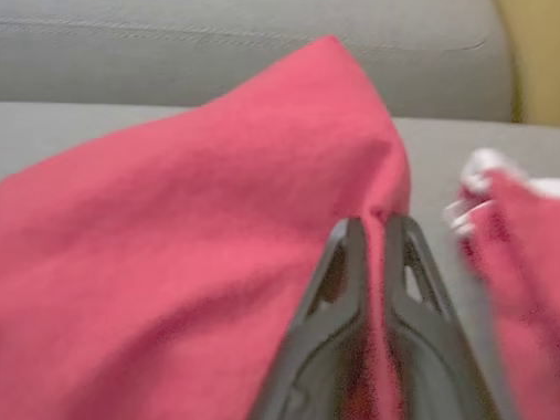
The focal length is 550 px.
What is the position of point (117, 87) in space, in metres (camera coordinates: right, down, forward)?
(-0.128, -0.099, 0.461)

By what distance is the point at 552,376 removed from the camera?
0.140m

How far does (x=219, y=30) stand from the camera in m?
0.445

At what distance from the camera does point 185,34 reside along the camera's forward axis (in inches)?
17.62

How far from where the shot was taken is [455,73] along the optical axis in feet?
1.447

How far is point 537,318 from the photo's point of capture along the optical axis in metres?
0.148

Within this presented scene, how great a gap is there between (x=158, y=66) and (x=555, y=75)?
0.326 metres

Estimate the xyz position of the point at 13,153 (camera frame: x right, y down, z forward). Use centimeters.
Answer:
(-12.0, -2.6, 27.0)

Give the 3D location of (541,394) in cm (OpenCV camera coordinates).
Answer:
(7.1, 5.0, 14.1)

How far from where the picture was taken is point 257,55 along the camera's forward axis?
0.442 metres

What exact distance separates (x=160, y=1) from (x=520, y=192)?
366 millimetres

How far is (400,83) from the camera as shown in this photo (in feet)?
1.439

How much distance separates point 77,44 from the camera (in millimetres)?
457

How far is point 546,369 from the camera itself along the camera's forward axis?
14.2cm
